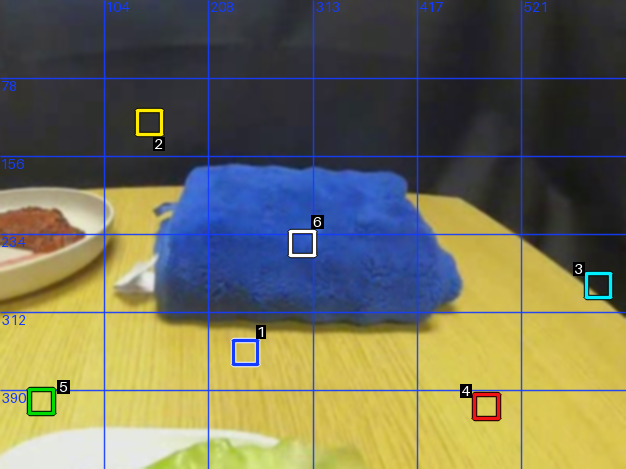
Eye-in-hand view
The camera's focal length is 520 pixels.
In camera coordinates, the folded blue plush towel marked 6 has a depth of 30.4 centimetres.
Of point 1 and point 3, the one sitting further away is point 3.
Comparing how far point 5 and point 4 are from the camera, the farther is point 4.
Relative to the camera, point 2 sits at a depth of 65.4 centimetres.
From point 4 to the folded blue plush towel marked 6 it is 14.6 centimetres.
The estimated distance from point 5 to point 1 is 11.4 centimetres.
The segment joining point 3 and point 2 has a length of 69.3 centimetres.
